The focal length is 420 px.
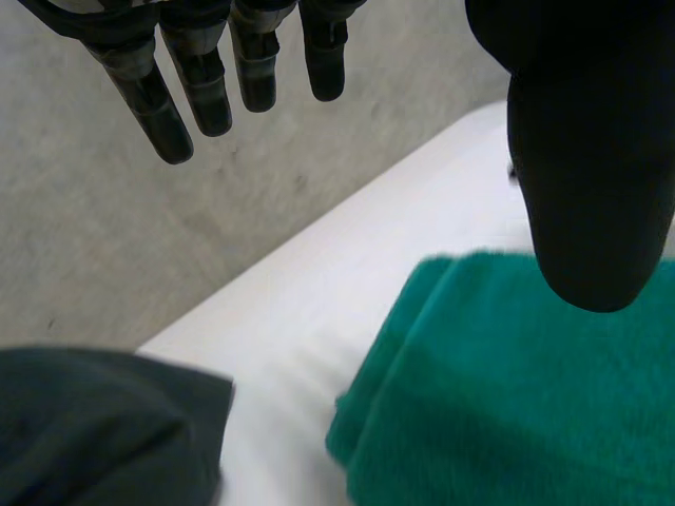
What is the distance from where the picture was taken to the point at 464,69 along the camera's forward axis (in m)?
0.877

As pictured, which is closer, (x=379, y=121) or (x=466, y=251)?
(x=466, y=251)

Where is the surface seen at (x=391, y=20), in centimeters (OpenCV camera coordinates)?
(10.0, -44.3, 77.1)

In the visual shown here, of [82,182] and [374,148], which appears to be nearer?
[82,182]

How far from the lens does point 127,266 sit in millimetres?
597

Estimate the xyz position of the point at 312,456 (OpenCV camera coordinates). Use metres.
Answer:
(-0.017, 0.132, 0.271)

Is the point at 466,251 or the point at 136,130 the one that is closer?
the point at 466,251

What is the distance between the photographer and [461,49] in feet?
2.840

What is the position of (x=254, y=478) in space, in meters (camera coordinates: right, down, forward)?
(-0.057, 0.151, 0.280)

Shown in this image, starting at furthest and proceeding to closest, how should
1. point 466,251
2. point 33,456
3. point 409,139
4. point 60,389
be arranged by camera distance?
point 409,139 → point 466,251 → point 60,389 → point 33,456

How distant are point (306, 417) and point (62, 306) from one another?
441 mm

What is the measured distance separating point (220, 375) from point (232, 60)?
486mm

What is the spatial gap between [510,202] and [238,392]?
0.333 metres

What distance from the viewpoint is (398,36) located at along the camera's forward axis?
78.4 centimetres

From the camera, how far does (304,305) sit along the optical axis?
463 millimetres

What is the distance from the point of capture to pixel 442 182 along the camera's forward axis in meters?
0.584

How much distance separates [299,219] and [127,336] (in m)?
0.326

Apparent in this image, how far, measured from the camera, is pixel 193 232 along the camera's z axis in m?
0.638

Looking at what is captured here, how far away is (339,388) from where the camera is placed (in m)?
0.315

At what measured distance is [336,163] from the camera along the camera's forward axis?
0.749 m

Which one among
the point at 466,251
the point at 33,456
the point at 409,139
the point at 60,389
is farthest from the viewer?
the point at 409,139

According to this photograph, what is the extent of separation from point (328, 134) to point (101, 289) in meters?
0.440

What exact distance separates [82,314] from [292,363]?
14.81 inches
